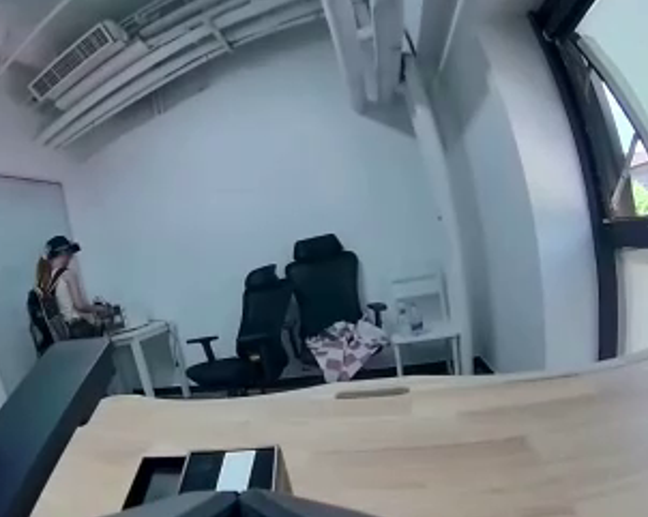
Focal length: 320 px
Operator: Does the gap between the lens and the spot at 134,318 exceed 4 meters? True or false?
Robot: False
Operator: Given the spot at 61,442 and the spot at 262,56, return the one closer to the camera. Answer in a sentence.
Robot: That's the spot at 61,442.
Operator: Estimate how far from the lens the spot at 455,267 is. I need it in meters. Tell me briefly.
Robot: Estimated at 1.90 meters.
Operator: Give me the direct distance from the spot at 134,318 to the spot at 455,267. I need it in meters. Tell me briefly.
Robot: About 2.69 meters apart.
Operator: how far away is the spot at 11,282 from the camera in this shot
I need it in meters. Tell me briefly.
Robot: 1.86 meters from the camera.
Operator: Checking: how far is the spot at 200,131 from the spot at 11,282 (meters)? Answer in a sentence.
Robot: That's roughly 2.02 meters.
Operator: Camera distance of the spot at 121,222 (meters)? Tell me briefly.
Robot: Somewhere near 2.69 meters.
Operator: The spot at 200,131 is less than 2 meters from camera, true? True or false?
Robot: False
